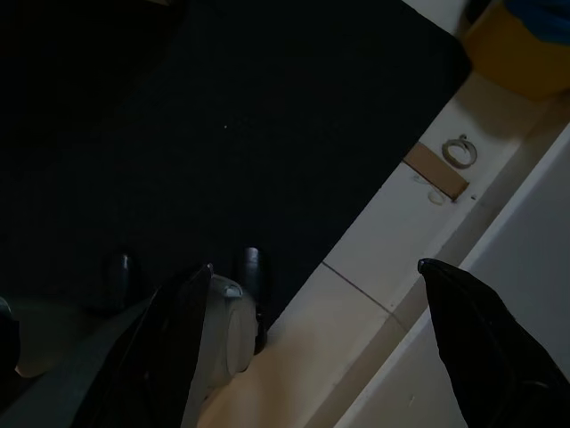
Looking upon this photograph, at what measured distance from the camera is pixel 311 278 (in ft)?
2.210

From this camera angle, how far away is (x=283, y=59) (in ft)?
2.233

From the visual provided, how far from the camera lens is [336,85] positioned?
2.231ft

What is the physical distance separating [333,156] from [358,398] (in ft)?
1.340

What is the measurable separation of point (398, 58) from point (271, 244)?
1.398ft

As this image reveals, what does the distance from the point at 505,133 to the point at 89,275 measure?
82.9 centimetres

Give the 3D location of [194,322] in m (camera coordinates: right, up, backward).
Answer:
(-0.024, -0.031, -0.098)

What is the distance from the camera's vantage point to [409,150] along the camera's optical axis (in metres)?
0.680

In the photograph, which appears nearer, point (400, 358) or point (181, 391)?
point (181, 391)

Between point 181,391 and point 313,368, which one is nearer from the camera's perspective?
point 181,391

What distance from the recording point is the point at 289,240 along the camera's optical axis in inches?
26.60

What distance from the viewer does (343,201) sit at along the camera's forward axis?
26.65 inches

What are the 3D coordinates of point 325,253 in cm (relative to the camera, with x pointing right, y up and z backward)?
(7.6, -8.4, -67.5)

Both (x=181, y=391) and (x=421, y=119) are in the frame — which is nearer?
(x=181, y=391)

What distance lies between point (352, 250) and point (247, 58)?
411mm

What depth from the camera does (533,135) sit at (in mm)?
658

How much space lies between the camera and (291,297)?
0.673 meters

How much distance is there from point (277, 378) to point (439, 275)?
2.105 feet

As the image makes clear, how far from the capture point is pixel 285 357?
2.186ft

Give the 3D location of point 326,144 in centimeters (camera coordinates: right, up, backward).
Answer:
(7.8, 12.1, -67.8)

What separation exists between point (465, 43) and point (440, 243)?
14.66 inches
